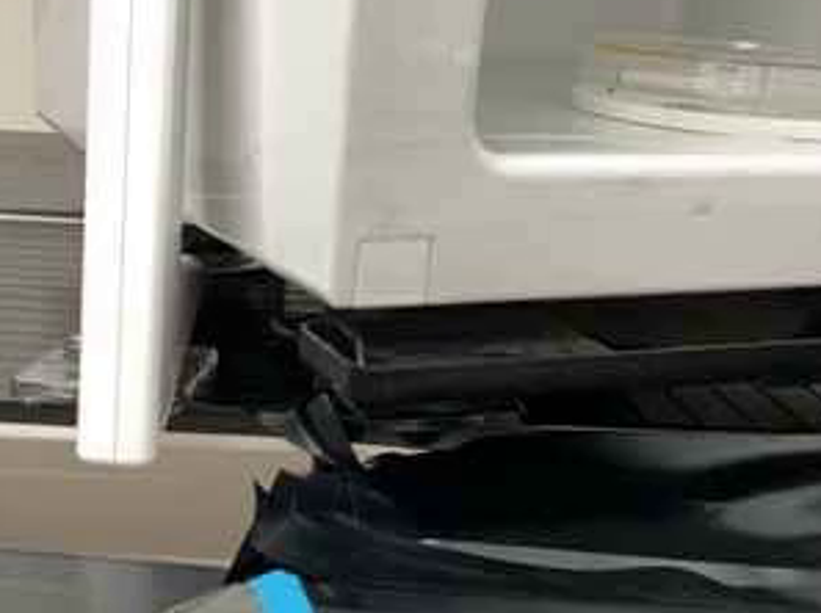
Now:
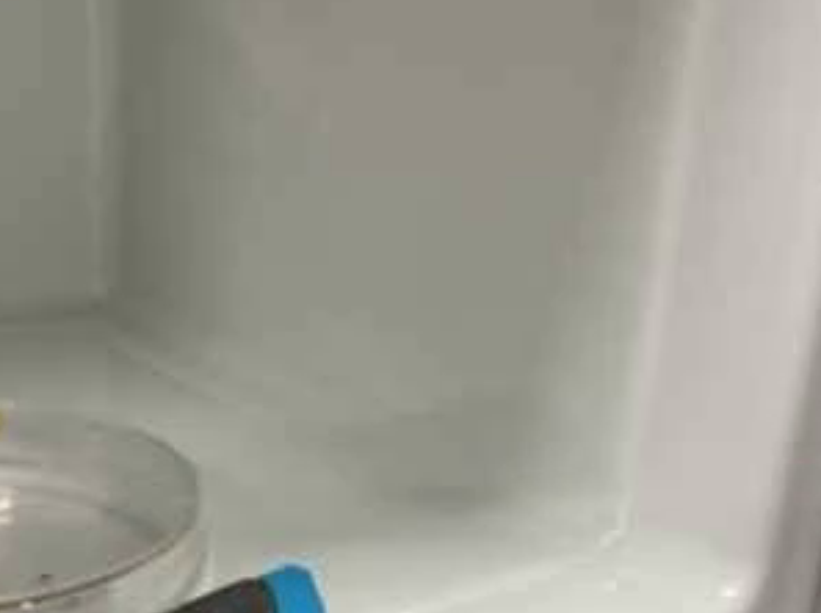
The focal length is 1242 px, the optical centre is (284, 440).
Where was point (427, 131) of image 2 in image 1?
out of view
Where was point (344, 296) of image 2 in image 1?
out of view
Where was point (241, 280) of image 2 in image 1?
[799, 26]
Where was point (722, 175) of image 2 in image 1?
out of view
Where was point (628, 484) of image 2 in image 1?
out of view
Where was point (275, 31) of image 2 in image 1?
out of view
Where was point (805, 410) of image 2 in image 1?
out of view
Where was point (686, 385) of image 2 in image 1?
out of view
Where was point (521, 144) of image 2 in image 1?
out of view
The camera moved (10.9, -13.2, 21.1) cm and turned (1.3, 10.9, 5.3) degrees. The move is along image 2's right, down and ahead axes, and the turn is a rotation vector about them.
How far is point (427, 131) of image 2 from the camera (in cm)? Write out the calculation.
Same point in image 1: out of view, so can't triangulate
Depth by eye ≈ 28.2 cm
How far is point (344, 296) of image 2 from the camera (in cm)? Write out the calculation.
Same point in image 1: out of view, so can't triangulate
Depth by eye ≈ 31.6 cm
